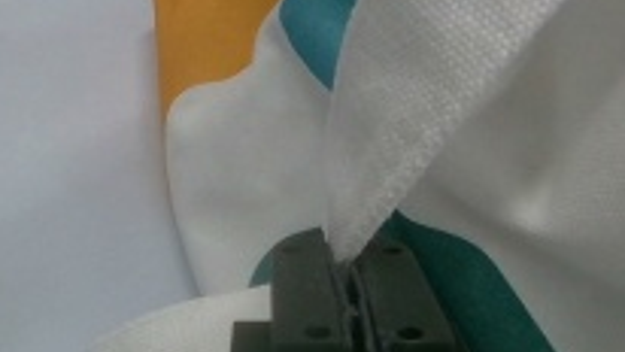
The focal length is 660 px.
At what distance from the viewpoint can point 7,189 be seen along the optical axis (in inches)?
8.32

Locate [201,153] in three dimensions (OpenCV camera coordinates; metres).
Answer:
(-0.035, -0.007, 0.204)

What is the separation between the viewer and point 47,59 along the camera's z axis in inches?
9.76

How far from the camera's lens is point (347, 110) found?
0.11 m

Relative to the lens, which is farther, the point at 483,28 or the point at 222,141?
the point at 222,141

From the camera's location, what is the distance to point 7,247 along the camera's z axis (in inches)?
7.87

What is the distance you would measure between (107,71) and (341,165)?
6.62 inches

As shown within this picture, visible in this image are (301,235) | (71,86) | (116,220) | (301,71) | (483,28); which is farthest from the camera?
(71,86)

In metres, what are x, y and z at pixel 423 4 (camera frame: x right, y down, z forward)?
(0.015, -0.024, 0.097)

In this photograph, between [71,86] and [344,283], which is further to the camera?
[71,86]

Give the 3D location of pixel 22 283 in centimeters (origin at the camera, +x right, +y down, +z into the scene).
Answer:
(-8.9, 3.3, 19.5)

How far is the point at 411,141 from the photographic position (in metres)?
0.10

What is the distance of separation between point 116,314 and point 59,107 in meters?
0.08

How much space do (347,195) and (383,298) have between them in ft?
0.08

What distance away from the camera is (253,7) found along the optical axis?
0.22 meters

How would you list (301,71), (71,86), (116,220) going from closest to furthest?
(301,71) → (116,220) → (71,86)

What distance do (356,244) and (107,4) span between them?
208mm

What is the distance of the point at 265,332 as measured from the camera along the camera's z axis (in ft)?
0.29

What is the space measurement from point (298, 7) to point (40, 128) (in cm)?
10.4

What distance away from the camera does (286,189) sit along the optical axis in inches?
7.56

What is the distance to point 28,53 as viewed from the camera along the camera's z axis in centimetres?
24.7

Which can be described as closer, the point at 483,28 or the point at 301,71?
the point at 483,28

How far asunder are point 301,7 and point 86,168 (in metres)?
0.10
